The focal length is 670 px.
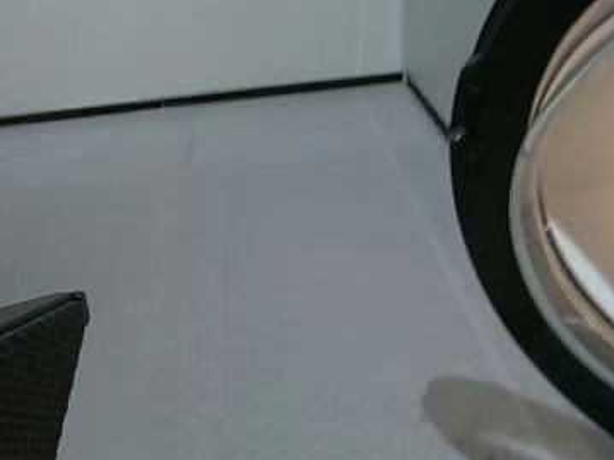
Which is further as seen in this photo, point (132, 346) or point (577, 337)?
point (132, 346)

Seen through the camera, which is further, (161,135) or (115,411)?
(161,135)

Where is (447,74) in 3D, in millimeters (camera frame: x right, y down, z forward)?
(312, -348, 1516)

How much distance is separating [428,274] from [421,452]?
1.224 feet

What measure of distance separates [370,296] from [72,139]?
1009 millimetres

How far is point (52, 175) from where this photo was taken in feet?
5.027

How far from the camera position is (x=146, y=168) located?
1.523 m

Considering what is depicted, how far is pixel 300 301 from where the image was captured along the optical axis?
1.057 m

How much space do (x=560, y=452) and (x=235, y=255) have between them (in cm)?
62.5

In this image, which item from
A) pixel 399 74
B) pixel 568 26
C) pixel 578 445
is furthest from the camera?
pixel 399 74

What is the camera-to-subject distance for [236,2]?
176.8 cm

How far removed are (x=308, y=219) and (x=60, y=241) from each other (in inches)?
18.59

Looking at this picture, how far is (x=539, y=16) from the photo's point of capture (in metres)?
0.426

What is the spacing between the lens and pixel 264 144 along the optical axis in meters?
1.593

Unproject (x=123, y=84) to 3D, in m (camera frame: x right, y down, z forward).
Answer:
(-0.508, -0.403, 1.865)

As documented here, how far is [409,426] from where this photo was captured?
826 millimetres

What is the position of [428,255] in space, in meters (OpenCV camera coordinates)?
(0.206, 0.044, 1.151)

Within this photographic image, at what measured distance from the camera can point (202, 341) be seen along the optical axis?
3.243 ft

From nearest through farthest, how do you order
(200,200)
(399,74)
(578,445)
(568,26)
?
(568,26)
(578,445)
(200,200)
(399,74)

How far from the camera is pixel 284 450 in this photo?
80.7cm

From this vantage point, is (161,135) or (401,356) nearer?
(401,356)

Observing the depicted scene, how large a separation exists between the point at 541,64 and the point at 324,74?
1507 millimetres

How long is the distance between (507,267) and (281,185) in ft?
3.004
